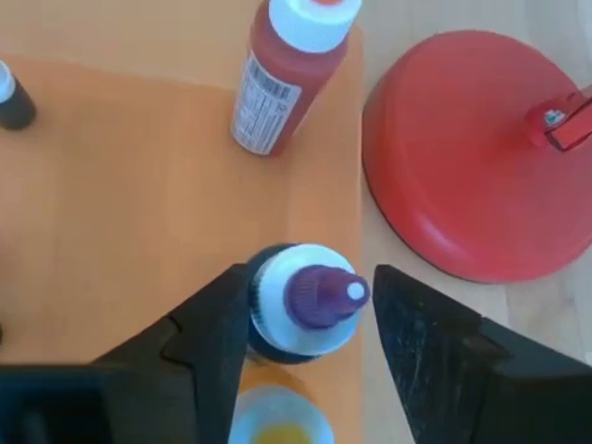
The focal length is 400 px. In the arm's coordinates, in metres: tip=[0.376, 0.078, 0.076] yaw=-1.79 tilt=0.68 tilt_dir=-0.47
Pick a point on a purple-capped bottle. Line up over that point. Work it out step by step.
Purple-capped bottle: at (315, 300)
Spot straight below the gripper: (317, 290)
Gap right in the picture ≈ -0.008 m
Gap up in the picture ≈ -0.006 m
Picture right, in the arm's axes = (cos(yaw), sin(yaw)) = (cos(-1.79), sin(-1.79)) = (-0.217, -0.976)
Picture up, in the arm's axes = (-sin(yaw), cos(yaw)) = (0.976, -0.217)
Move = gap right × picture right + gap up × picture up = -0.008 × (-0.217, -0.976) + (-0.006) × (0.976, -0.217) = (-0.004, 0.009) m
New position = tip + move = (0.376, 0.078) + (-0.004, 0.009) = (0.372, 0.087) m
Distance to move = √((-0.004)² + 0.009²) = 0.010 m
Already lined up (within 0.02 m)? 0.010 < 0.02, so yes
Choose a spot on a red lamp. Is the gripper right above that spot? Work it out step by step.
Red lamp: at (490, 160)
Spot straight below the gripper: (317, 290)
Gap right in the picture ≈ 0.114 m
Gap up in the picture ≈ 0.078 m
Picture right, in the arm's axes = (cos(yaw), sin(yaw)) = (cos(-1.79), sin(-1.79)) = (-0.217, -0.976)
Picture up, in the arm's axes = (-sin(yaw), cos(yaw)) = (0.976, -0.217)
Move = gap right × picture right + gap up × picture up = 0.114 × (-0.217, -0.976) + 0.078 × (0.976, -0.217) = (0.051, -0.128) m
New position = tip + move = (0.376, 0.078) + (0.051, -0.128) = (0.427, -0.050) m
Distance to move = √(0.051² + (-0.128)²) = 0.138 m
Lined up (within 0.02 m)? 0.138 ≥ 0.02, so no
